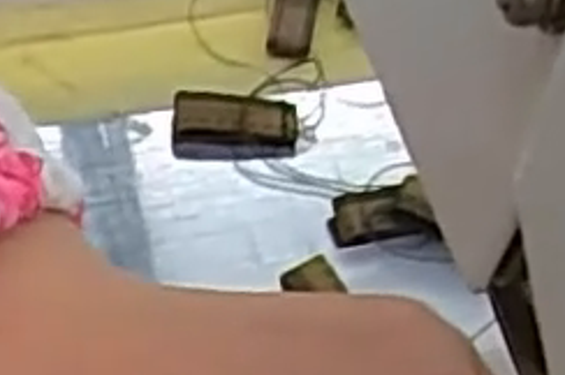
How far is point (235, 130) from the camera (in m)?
0.280
